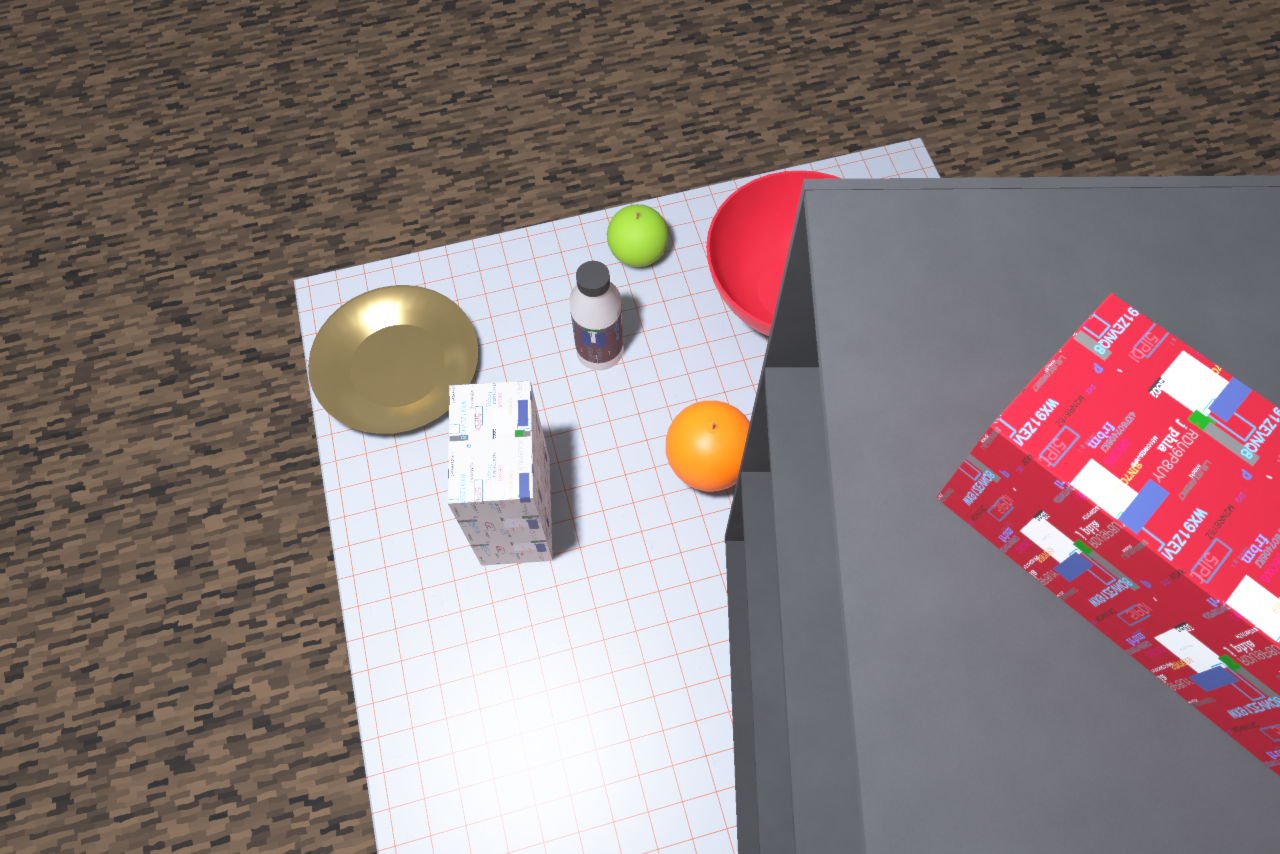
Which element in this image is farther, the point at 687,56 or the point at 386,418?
the point at 687,56

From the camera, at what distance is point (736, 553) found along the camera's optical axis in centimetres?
88.4

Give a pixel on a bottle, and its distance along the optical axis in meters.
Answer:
(596,317), 0.882 meters

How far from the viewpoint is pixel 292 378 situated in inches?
66.11

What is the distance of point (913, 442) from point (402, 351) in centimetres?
69.3

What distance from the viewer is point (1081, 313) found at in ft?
1.333

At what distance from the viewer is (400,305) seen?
990 mm

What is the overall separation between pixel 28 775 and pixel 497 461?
112.5 cm

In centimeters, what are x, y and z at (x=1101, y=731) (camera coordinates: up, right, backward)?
(-10.5, 16.0, -33.6)

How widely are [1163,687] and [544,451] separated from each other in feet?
1.977

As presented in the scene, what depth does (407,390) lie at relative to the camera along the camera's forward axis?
95.9cm

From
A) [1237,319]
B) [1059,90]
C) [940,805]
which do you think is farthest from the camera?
[1059,90]

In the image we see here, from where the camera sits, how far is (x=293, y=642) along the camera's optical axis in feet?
4.881

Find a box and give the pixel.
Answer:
(499, 472)

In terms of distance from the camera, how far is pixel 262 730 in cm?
143.4

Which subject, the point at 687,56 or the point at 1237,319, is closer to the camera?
the point at 1237,319

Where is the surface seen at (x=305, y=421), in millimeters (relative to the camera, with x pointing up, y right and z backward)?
(9, -566, -1644)

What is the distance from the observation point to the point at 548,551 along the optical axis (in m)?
0.862

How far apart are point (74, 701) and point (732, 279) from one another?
1.188 metres
